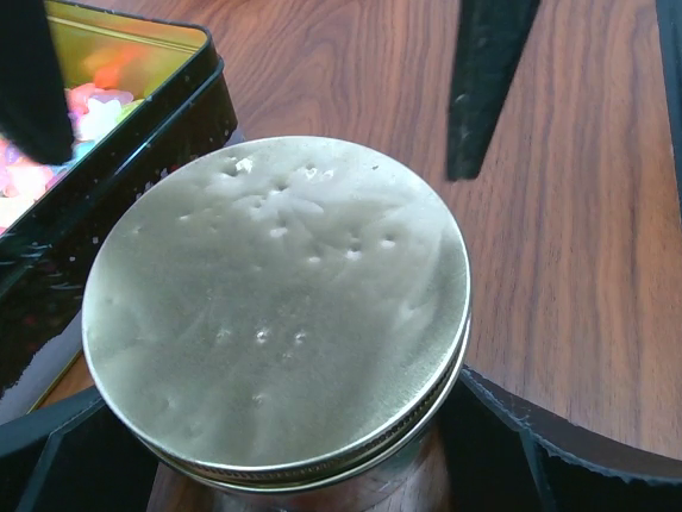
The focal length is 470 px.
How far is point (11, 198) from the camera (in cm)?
20.2
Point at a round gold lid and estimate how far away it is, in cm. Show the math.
Location: (277, 298)
Edges: (84, 340), (467, 268)
Size in pixels = sqrt((467 - 84)**2 + (340 - 268)**2) = 390 px
Physical size ~ 7.6 cm
Distance = focal length * physical size / size in pixels = 470 * 7.6 / 390 = 9.2 cm
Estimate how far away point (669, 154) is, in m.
0.20
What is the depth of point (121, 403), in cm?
8.3
